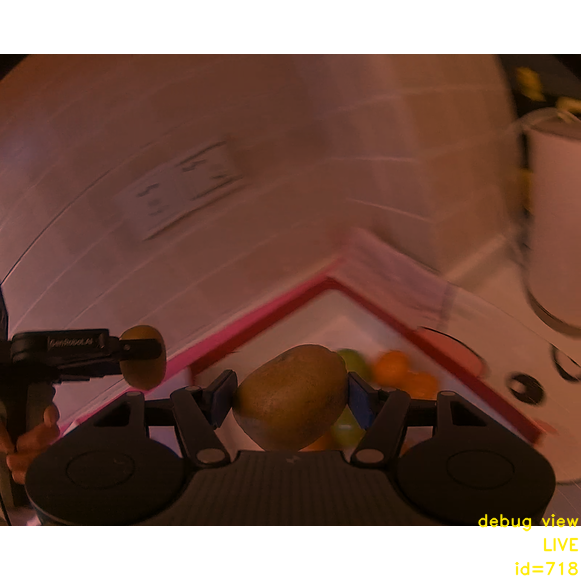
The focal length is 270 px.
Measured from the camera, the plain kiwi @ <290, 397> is 11.1 centimeters away.
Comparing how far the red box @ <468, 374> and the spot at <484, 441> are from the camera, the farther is the red box @ <468, 374>.
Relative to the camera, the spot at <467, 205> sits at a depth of 28.0 centimeters.
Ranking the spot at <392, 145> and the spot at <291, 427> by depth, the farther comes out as the spot at <392, 145>.
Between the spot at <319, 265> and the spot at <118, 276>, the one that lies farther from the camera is the spot at <319, 265>.
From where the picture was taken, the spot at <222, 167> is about 34.4 centimeters away.
